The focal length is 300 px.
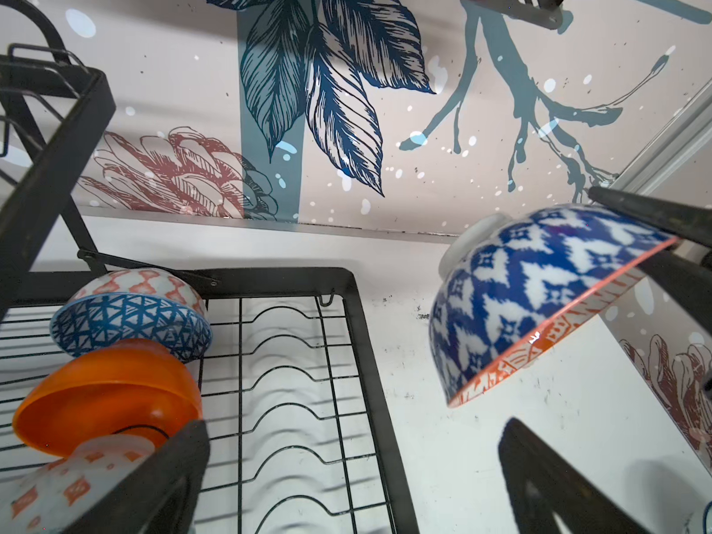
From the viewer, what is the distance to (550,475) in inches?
2.83

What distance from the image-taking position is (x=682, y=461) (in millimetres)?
394

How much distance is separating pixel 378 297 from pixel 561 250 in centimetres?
33.6

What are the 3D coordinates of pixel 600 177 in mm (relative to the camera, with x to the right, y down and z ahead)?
(441, -151, 544)

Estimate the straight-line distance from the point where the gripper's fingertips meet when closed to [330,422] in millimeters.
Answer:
246

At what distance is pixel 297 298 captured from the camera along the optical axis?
14.85 inches

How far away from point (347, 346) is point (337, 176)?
0.810 feet

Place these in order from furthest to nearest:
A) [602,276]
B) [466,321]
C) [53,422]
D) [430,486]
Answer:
[430,486] → [53,422] → [466,321] → [602,276]

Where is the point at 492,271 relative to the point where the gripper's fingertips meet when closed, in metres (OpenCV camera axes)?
(0.054, -0.048, 0.019)

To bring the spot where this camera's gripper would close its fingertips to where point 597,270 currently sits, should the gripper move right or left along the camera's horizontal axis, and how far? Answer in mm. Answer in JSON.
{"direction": "right", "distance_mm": 78}

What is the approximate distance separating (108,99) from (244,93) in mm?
232

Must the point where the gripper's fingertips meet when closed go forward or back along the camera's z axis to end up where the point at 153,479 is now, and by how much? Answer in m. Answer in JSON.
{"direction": "back", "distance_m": 0.025}

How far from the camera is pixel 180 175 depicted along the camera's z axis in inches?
16.79

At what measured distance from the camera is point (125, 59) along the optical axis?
32.4 centimetres

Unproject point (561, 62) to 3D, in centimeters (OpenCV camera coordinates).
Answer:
(27.1, -25.2, 39.5)

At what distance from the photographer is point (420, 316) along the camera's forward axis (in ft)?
1.416

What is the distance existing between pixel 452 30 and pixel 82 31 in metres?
0.405

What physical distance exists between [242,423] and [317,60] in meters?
0.386

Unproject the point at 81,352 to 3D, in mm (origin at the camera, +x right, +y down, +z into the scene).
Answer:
(-230, 67, 249)

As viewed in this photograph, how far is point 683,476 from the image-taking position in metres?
0.382

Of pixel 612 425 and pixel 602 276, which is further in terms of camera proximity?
pixel 612 425

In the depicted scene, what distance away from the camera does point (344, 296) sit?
0.381 meters

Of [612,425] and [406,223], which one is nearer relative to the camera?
[612,425]

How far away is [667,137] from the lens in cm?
48.1

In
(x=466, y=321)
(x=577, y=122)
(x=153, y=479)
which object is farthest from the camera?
(x=577, y=122)

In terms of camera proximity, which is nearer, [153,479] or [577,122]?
[153,479]

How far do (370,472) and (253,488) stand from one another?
109mm
